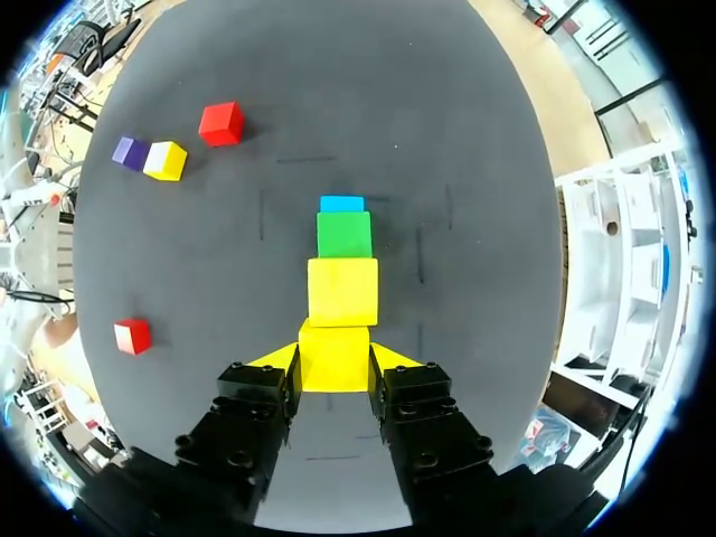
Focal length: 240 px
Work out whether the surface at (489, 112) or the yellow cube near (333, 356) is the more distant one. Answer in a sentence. Of the pair the surface at (489, 112) and the yellow cube near (333, 356), the one farther out is the surface at (489, 112).
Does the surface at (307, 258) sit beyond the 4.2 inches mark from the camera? Yes.
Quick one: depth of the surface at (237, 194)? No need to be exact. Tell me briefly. The camera depth at the surface at (237, 194) is 7 inches.
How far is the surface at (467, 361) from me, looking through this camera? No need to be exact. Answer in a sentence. In this image, the depth of the surface at (467, 361) is roughly 8 inches.
